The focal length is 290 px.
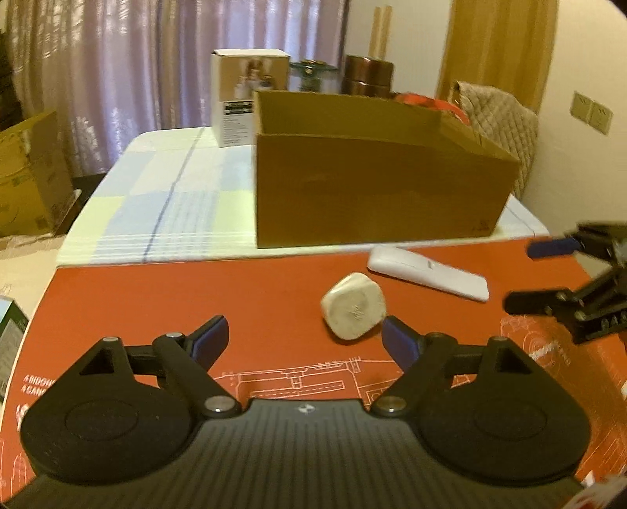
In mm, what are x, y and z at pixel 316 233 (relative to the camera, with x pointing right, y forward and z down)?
(11, 312, -17)

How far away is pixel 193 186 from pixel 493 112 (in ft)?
2.646

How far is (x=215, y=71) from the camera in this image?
1.475 ft

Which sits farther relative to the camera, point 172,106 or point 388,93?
point 172,106

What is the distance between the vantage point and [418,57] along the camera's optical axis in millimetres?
689

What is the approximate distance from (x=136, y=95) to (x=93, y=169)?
0.510 meters

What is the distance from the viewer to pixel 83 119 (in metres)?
1.085

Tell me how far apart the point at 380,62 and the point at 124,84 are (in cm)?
126.3

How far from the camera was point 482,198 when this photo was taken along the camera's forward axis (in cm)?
31.8

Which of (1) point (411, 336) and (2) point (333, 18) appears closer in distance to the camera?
(1) point (411, 336)

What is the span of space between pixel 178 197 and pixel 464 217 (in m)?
0.386

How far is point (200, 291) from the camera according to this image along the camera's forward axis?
10.28 inches

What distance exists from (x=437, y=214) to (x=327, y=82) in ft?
1.197

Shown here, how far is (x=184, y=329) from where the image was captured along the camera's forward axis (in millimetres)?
227

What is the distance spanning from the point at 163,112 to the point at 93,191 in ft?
1.712

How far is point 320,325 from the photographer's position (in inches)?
9.70

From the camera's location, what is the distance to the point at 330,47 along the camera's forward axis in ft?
3.896

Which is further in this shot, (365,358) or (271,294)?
(271,294)

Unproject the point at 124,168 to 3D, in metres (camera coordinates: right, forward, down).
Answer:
(-0.324, 0.434, -0.143)

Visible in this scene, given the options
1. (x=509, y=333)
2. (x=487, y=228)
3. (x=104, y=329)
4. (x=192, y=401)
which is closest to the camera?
(x=192, y=401)

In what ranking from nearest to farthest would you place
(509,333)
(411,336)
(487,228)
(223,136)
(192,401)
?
1. (192,401)
2. (411,336)
3. (509,333)
4. (487,228)
5. (223,136)

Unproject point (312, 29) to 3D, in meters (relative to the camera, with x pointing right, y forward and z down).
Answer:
(0.029, 1.133, -1.072)

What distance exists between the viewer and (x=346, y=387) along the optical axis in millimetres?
202
